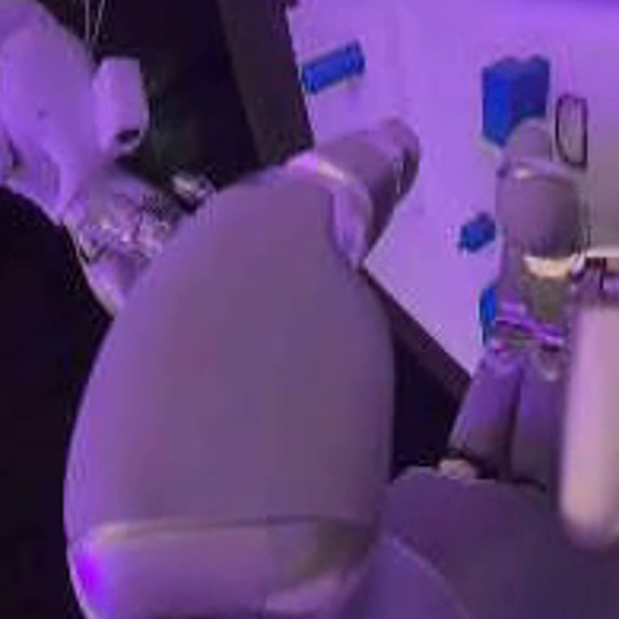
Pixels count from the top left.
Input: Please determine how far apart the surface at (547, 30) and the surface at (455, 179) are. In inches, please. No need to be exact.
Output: 4 inches.
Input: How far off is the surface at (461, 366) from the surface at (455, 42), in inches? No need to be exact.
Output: 8 inches.
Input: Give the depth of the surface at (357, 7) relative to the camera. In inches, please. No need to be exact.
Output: 9 inches.
